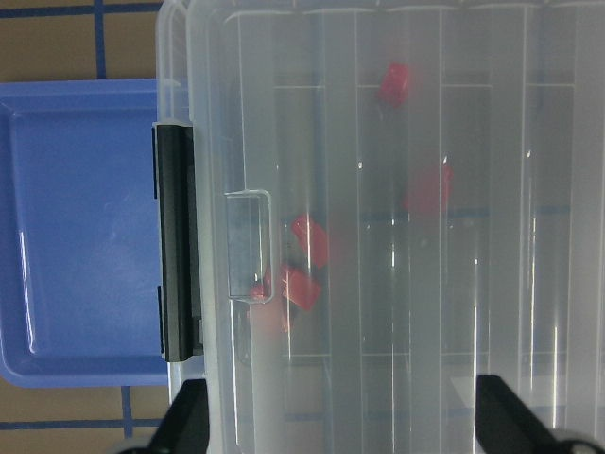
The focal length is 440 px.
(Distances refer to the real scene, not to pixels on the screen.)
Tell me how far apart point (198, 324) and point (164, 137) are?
140mm

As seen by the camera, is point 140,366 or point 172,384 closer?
point 172,384

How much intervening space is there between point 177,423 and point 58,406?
505 mm

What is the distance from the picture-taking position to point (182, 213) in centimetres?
31.5

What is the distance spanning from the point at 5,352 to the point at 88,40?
0.359m

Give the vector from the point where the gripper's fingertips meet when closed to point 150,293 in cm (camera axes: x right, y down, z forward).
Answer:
(-19.2, 1.9, 34.4)

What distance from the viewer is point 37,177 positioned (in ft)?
1.614

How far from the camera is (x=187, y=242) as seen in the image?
32.0 centimetres

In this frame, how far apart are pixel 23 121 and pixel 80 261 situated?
0.552 feet

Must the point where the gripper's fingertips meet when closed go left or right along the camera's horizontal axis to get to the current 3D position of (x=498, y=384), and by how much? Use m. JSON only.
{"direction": "right", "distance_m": 0.049}

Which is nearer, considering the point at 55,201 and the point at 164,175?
the point at 164,175

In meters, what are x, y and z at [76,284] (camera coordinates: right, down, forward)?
(-0.266, 0.067, 0.504)

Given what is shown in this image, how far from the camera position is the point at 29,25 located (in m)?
0.478

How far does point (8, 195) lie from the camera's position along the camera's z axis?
48.5 cm

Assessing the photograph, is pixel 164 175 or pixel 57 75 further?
pixel 57 75

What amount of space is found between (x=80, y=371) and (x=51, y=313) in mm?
75

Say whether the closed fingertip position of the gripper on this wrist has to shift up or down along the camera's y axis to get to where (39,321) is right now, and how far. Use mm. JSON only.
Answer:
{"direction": "down", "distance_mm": 52}

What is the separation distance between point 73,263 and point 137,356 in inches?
5.13

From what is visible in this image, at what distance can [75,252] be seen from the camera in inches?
19.70

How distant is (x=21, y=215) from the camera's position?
495 mm

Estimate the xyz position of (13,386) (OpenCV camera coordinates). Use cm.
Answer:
(-34.7, 19.0, 51.5)

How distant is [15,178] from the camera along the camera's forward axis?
0.491m

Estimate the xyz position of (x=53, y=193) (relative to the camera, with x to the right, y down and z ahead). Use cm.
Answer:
(-28.7, -3.7, 49.4)

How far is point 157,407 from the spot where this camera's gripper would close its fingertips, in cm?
43.4

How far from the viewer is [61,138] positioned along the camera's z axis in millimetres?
488
